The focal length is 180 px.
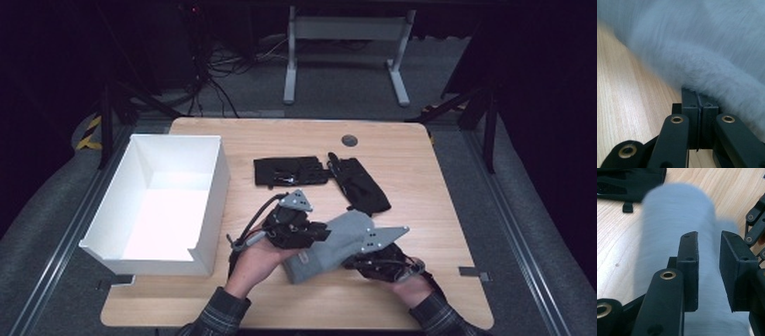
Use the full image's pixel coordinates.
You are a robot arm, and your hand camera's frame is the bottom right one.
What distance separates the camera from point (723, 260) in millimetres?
103

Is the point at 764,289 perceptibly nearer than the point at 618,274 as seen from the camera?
Yes

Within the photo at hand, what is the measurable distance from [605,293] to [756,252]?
19.9 centimetres

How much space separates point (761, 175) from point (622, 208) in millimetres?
287

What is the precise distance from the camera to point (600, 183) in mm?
263

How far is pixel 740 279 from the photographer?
8.0 cm

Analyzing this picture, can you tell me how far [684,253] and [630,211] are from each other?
190 mm

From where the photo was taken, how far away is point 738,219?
0.289 meters

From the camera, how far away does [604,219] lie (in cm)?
24.5

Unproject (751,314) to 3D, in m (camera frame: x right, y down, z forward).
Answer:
(0.031, 0.027, 0.077)

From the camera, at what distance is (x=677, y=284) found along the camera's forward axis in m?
0.071

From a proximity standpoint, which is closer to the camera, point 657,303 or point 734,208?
point 657,303

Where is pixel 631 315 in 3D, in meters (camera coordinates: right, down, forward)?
(-0.018, 0.023, 0.068)

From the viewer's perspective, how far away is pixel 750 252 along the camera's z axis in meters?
0.084

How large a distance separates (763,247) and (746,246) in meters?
0.197

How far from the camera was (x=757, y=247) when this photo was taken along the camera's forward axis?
260 millimetres

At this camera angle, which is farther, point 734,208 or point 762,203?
point 734,208
